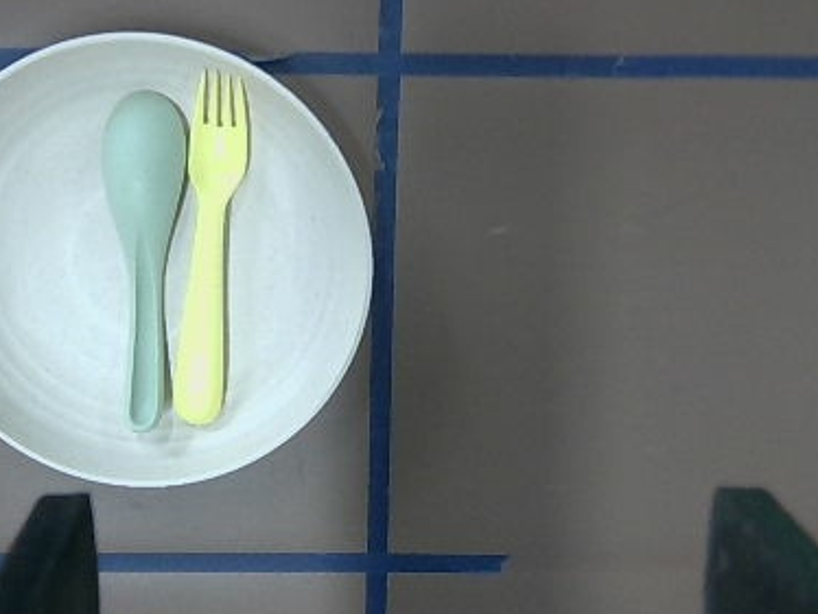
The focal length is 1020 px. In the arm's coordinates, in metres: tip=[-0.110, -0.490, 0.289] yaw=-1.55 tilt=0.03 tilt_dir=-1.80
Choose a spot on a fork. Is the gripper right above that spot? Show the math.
Fork: pixel (217, 154)
Spot straight below the gripper: (351, 220)
Offset right in the picture ≈ -0.057 m
Offset up in the picture ≈ 0.029 m
Picture right, in the arm's axes = (cos(yaw), sin(yaw)) = (cos(-1.55), sin(-1.55)) = (0.021, -1.000)
Picture up, in the arm's axes = (-sin(yaw), cos(yaw)) = (1.000, 0.021)
Move = offset right × picture right + offset up × picture up = -0.057 × (0.021, -1.000) + 0.029 × (1.000, 0.021) = (0.028, 0.058) m
Goal = tip + move = (-0.110, -0.490) + (0.028, 0.058) = (-0.082, -0.432) m
Length of the move = √(0.028² + 0.058²) = 0.064 m
Lined up (within 0.02 m)? 0.064 ≥ 0.02, so no
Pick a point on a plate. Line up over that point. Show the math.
Plate: pixel (14, 258)
Spot straight below the gripper: (351, 220)
Offset right in the picture ≈ -0.150 m
Offset up in the picture ≈ -0.017 m
Picture right, in the arm's axes = (cos(yaw), sin(yaw)) = (cos(-1.55), sin(-1.55)) = (0.021, -1.000)
Picture up, in the arm's axes = (-sin(yaw), cos(yaw)) = (1.000, 0.021)
Move = offset right × picture right + offset up × picture up = -0.150 × (0.021, -1.000) + (-0.017) × (1.000, 0.021) = (-0.020, 0.150) m
Goal = tip + move = (-0.110, -0.490) + (-0.020, 0.150) = (-0.130, -0.340) m
Length of the move = √((-0.020)² + 0.150²) = 0.151 m
Lined up before moving (within 0.02 m)? 0.151 ≥ 0.02, so no
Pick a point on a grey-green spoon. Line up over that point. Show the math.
Grey-green spoon: pixel (145, 132)
Spot straight below the gripper: (351, 220)
Offset right in the picture ≈ -0.087 m
Offset up in the picture ≈ 0.039 m
Picture right, in the arm's axes = (cos(yaw), sin(yaw)) = (cos(-1.55), sin(-1.55)) = (0.021, -1.000)
Picture up, in the arm's axes = (-sin(yaw), cos(yaw)) = (1.000, 0.021)
Move = offset right × picture right + offset up × picture up = -0.087 × (0.021, -1.000) + 0.039 × (1.000, 0.021) = (0.037, 0.088) m
Goal = tip + move = (-0.110, -0.490) + (0.037, 0.088) = (-0.073, -0.402) m
Length of the move = √(0.037² + 0.088²) = 0.095 m
Lined up before moving (within 0.02 m)? 0.095 ≥ 0.02, so no
